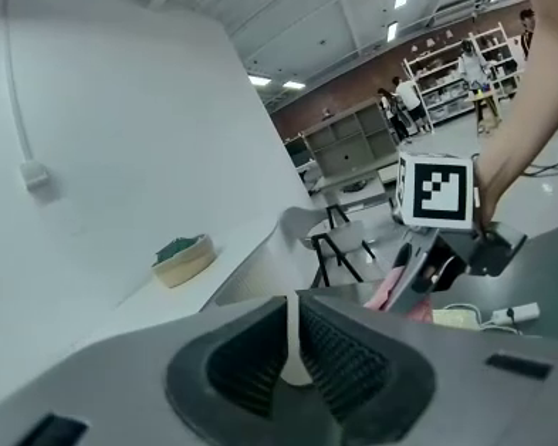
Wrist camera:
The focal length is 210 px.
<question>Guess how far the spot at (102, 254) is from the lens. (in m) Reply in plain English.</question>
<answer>The depth is 0.73 m.</answer>
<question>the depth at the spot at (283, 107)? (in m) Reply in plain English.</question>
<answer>Close to 5.19 m.</answer>
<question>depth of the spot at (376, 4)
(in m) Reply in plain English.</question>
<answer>It's roughly 2.27 m from the lens.</answer>
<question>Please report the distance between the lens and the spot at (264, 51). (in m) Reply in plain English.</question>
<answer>Depth: 2.92 m.</answer>
